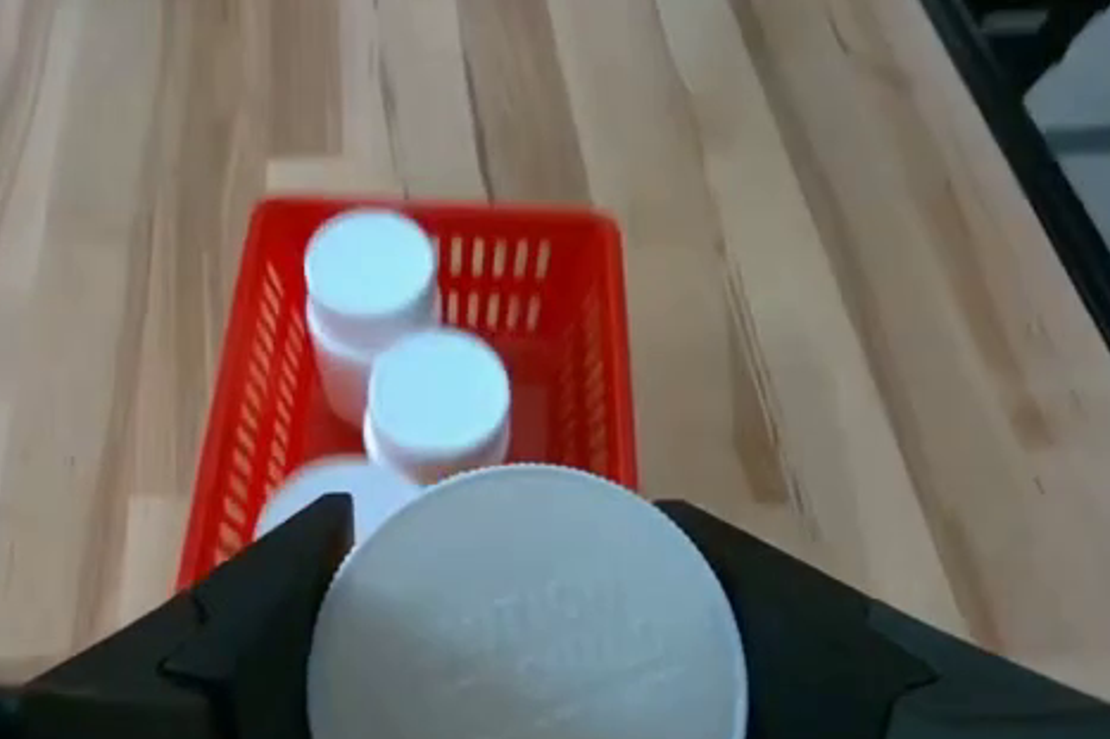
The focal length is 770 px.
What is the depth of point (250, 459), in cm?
21.6
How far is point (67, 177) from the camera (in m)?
0.314
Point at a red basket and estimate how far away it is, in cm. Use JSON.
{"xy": [528, 276], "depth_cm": 25.5}
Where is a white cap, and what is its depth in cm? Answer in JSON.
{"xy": [528, 685], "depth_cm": 7.4}
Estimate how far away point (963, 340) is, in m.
0.285
